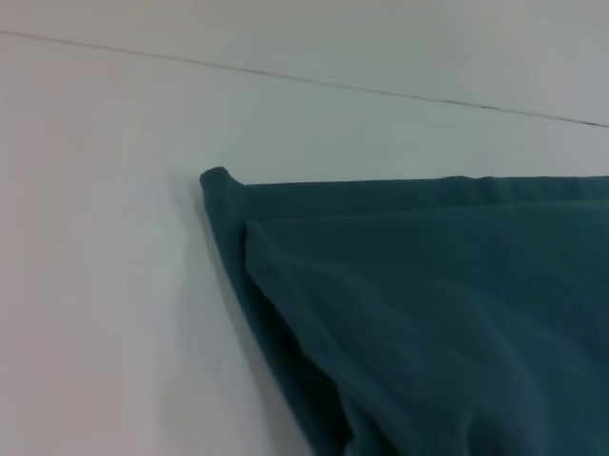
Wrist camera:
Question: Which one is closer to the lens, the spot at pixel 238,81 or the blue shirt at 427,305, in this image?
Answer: the blue shirt at 427,305

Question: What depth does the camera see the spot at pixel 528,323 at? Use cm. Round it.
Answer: 29 centimetres

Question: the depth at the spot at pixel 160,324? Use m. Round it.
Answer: 0.22 metres

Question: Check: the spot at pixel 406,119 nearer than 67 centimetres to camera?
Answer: yes

